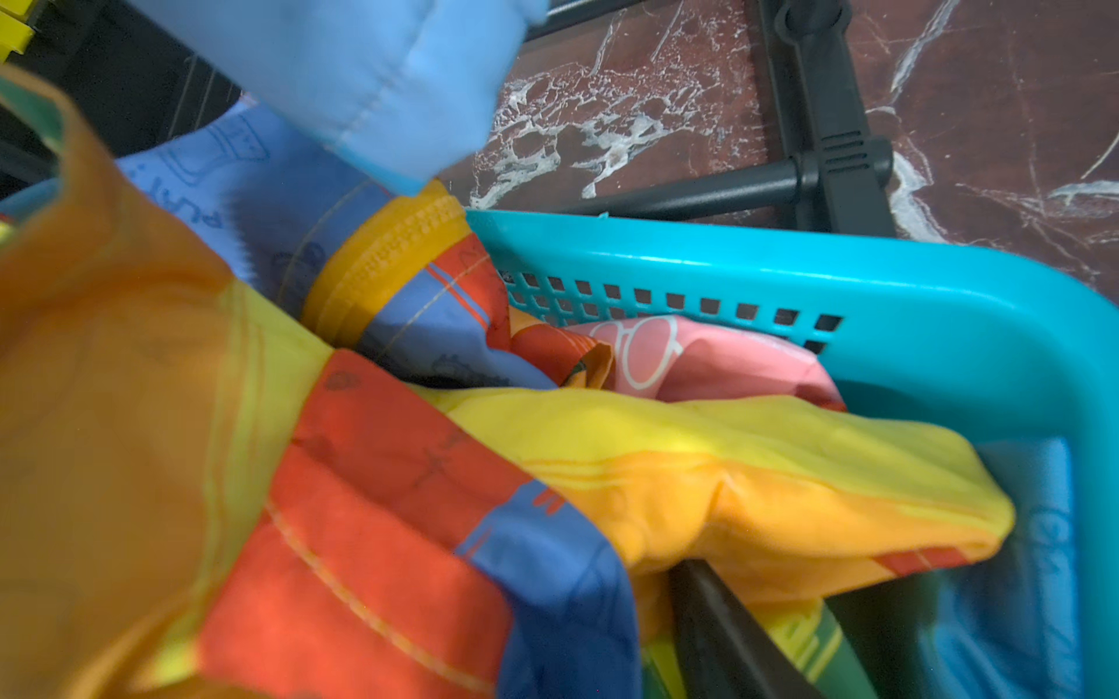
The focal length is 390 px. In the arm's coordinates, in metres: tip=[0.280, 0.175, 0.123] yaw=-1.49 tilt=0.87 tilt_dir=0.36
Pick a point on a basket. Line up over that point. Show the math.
Basket: at (961, 338)
Going straight down, the gripper lands at: (623, 534)
Gap right in the picture ~ 0.100 m
Gap up in the picture ~ 0.049 m
Picture right, in the arm's axes = (cos(yaw), sin(yaw)) = (cos(-1.49), sin(-1.49)) = (0.081, -0.997)
Picture up, in the arm's axes = (-sin(yaw), cos(yaw)) = (0.997, 0.081)
Move = gap right * picture right + gap up * picture up = 0.100 * (0.081, -0.997) + 0.049 * (0.997, 0.081) = (0.057, -0.096) m
Goal = tip + move = (0.280, 0.175) + (0.057, -0.096) = (0.337, 0.079) m
Distance to move = sqrt(0.057**2 + (-0.096)**2) = 0.112 m
Lined up to begin with (within 0.02 m)? 0.112 >= 0.02, so no
